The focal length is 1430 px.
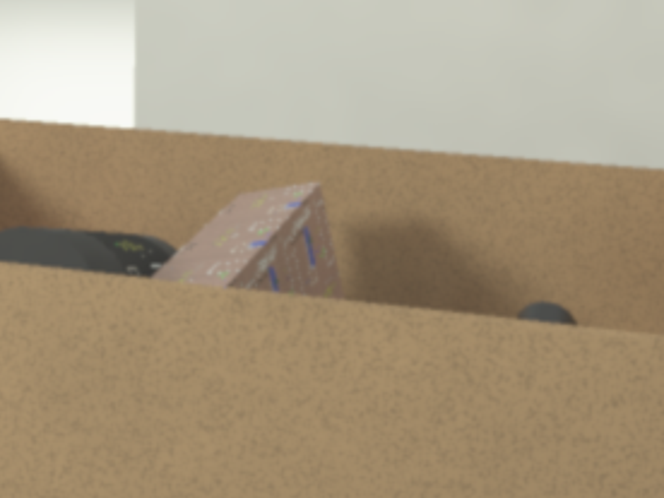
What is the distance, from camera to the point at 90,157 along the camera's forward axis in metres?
0.78

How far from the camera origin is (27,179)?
31.12 inches

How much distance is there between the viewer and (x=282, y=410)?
1.541 ft

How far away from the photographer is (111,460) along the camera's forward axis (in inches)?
19.19

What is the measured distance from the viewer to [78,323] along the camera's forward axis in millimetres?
479

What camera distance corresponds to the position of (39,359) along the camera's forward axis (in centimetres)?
48.5

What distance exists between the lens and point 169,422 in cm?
47.9
